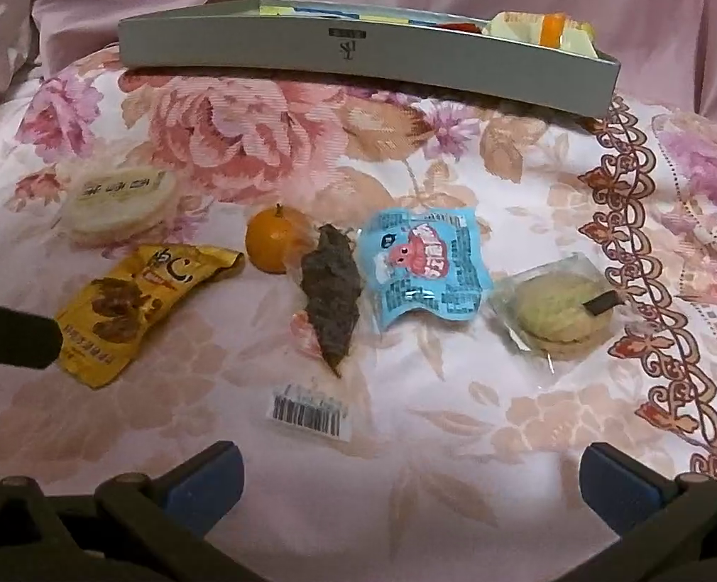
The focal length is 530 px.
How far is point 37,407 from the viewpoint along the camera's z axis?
0.188 meters

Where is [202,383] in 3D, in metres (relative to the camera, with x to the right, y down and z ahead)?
(-0.064, 0.037, 0.206)

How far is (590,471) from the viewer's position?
11.3 cm

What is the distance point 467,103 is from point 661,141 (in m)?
0.134

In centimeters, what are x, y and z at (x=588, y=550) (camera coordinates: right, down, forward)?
(7.2, 8.3, 14.1)

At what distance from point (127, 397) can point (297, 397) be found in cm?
7.1

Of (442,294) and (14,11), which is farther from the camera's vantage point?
(14,11)

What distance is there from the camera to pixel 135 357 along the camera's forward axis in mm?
214

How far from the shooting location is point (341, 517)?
160 millimetres

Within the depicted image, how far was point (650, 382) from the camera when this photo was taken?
207 mm

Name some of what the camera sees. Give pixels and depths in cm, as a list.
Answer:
- blue packet (424, 267): 24.8 cm
- grey box (365, 47): 29.3 cm
- pastry (559, 314): 21.7 cm
- dark snack (331, 292): 22.8 cm
- barcode label (310, 411): 19.8 cm

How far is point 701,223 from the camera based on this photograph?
0.941 ft

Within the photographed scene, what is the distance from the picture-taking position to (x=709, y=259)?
0.286 metres

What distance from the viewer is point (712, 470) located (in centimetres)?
16.1

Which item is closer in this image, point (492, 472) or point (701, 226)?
point (492, 472)

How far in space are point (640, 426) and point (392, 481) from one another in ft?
0.340

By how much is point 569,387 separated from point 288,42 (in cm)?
25.7

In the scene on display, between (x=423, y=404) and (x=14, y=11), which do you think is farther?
(x=14, y=11)
